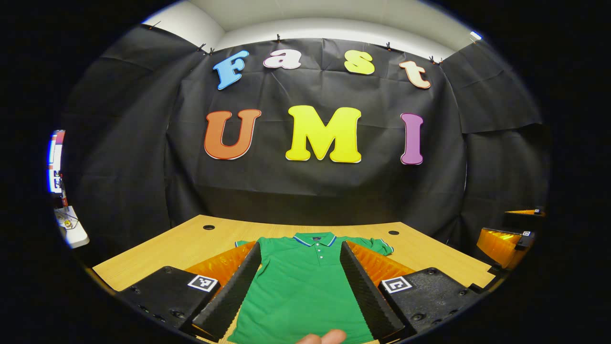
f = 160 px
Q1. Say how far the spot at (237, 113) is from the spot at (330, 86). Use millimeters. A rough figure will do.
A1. 508 mm.

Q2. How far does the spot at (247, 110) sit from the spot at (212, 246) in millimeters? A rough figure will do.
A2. 724 mm.

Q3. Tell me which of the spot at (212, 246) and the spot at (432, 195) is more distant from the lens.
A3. The spot at (432, 195).

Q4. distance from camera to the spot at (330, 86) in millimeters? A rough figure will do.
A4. 670 mm.

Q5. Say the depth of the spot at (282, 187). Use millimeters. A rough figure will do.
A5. 689 mm.

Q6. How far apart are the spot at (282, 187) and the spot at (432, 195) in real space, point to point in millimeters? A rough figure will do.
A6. 795 mm.

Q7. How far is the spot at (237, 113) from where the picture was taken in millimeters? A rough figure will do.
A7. 688 mm.

